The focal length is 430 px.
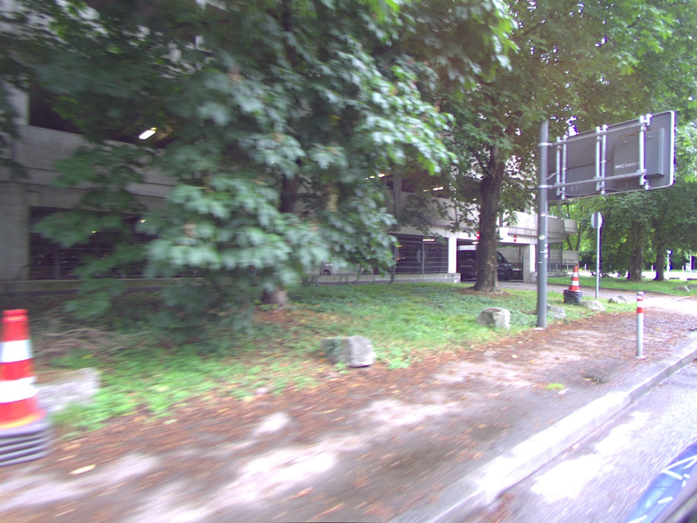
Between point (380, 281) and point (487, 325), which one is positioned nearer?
point (487, 325)

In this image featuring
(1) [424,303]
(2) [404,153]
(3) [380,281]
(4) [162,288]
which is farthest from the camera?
(3) [380,281]

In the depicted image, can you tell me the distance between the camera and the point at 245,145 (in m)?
4.34

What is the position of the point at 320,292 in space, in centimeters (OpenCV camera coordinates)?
(-74, 79, 1134)

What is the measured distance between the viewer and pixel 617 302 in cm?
1379

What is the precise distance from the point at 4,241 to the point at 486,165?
12.7m

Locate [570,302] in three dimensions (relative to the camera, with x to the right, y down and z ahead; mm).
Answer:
(6361, 1135, 12717)

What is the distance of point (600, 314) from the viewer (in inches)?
443

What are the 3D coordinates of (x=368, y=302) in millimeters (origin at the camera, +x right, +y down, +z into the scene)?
(447, 902, 9844)

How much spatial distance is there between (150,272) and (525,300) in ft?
35.2

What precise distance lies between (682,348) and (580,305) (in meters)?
5.17

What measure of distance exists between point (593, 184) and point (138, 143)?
8393 mm

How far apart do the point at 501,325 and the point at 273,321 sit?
438 cm

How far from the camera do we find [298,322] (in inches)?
279

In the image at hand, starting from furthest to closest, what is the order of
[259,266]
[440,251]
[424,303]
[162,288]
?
[440,251], [424,303], [162,288], [259,266]

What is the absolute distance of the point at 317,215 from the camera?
5.28 meters

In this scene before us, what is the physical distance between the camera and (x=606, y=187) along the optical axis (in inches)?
340

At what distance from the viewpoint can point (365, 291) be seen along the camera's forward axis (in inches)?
493

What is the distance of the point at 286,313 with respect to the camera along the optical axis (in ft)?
24.9

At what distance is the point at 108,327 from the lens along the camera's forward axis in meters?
5.97

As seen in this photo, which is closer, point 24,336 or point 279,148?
point 279,148

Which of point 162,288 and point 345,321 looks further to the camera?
point 345,321

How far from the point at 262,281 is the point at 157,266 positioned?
40.8 inches
